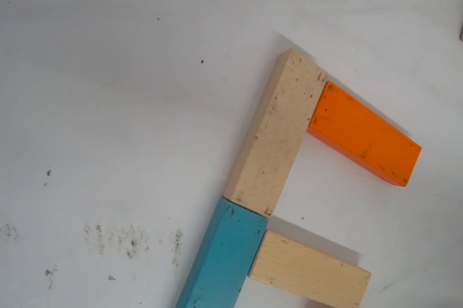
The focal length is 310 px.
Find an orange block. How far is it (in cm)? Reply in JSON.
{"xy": [343, 123], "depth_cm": 19.5}
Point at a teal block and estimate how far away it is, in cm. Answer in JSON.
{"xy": [236, 232], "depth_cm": 17.8}
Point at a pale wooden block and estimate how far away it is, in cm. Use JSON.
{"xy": [297, 81], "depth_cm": 18.0}
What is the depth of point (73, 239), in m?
0.16
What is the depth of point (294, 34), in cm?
19.2
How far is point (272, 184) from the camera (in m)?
0.18
